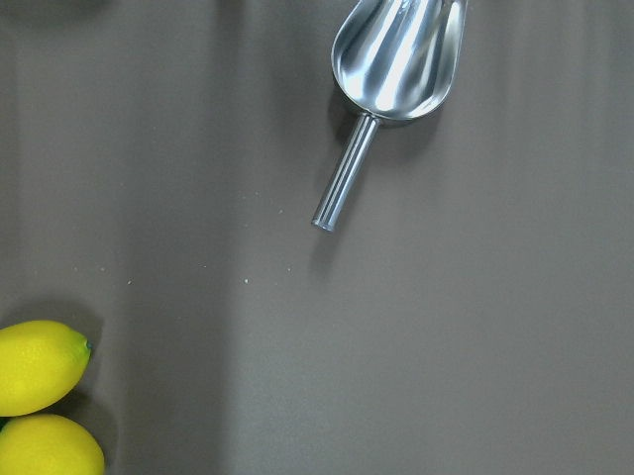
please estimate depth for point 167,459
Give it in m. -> 0.390
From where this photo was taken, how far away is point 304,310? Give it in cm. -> 39.4
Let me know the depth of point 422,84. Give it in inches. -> 14.7
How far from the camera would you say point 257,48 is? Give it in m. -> 0.391
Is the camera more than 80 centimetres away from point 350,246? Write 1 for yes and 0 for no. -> 0
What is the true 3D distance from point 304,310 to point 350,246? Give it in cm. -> 6.7
